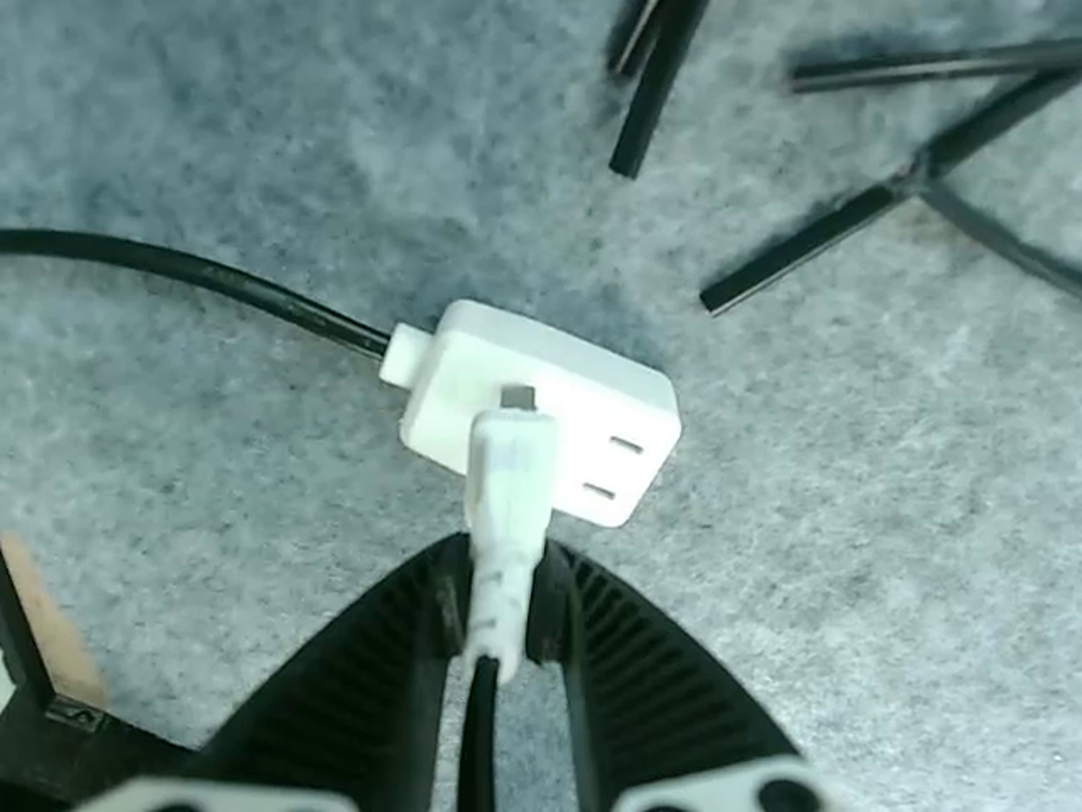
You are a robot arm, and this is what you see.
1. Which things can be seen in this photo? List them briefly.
White plug, white power strip, black cables, gripper fingers
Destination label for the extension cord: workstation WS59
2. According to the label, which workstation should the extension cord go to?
The extension cord should go to workstation WS59.
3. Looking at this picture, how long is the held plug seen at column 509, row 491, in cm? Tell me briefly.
It's about 3.6 cm long.
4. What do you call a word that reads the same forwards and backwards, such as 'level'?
A word that reads the same in both directions is called a palindrome.
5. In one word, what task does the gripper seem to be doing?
Plugging
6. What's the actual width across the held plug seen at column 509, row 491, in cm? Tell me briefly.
About 1.1 cm across.
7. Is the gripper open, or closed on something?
Closed on an object
